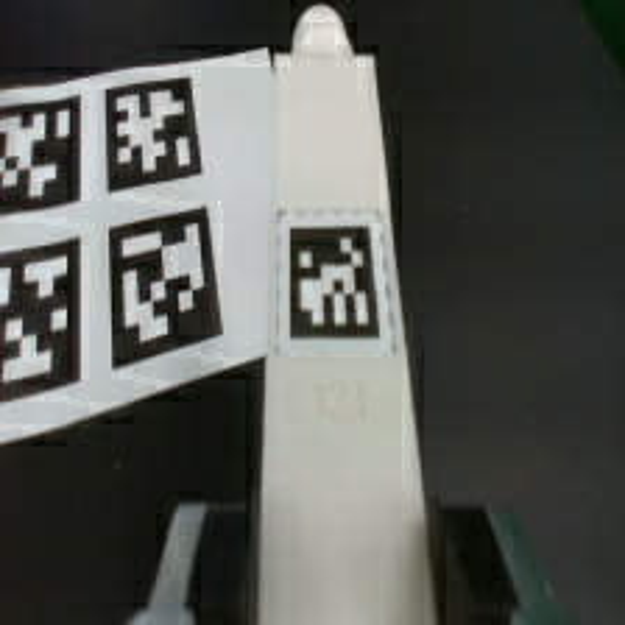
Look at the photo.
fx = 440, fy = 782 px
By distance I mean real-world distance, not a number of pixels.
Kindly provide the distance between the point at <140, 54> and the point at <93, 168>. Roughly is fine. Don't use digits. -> six centimetres
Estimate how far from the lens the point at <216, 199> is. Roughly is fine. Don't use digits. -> twenty-four centimetres
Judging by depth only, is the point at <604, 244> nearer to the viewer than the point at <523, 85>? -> yes
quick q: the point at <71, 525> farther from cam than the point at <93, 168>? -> no
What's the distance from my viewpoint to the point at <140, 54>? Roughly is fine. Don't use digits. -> twenty-seven centimetres
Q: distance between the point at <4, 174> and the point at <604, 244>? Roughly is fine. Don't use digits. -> thirty-three centimetres
